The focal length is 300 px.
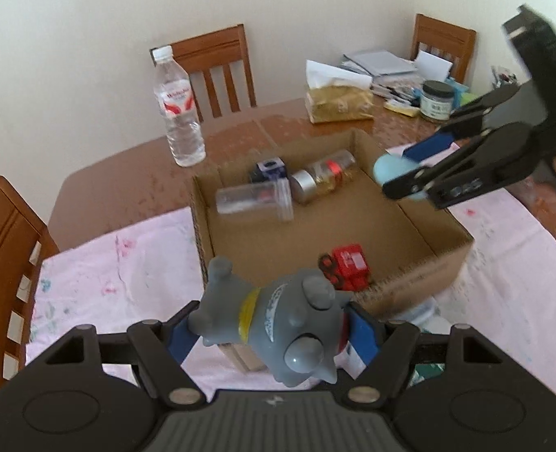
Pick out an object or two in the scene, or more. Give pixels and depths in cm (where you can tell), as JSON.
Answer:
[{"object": "open cardboard box", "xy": [453, 241]}, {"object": "red toy", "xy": [347, 266], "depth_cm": 29.2}, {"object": "clear jar", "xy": [253, 202]}, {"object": "dark cube", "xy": [270, 168], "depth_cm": 39.2}, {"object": "pink floral cloth", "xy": [114, 262], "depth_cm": 38.7}]

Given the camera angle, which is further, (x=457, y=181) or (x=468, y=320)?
(x=468, y=320)

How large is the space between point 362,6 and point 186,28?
0.838 m

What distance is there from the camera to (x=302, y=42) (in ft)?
3.958

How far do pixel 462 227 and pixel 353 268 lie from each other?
0.396ft

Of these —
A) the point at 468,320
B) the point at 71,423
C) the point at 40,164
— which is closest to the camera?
the point at 71,423

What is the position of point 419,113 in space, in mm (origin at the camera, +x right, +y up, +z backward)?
(317, 255, -597)

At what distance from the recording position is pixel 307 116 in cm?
63.0

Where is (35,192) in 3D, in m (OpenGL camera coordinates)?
(-1.207, 0.176, -1.152)

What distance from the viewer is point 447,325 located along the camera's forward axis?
9.15 inches

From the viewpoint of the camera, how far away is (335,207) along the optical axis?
0.398 m

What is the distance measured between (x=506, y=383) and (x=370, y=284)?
0.260 metres

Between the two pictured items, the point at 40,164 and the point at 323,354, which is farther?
the point at 40,164

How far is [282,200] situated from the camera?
0.360m

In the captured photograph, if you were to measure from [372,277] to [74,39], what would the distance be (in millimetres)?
1326

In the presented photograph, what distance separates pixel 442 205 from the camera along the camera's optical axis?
0.588ft

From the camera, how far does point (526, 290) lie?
0.277 metres

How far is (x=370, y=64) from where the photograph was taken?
1166mm
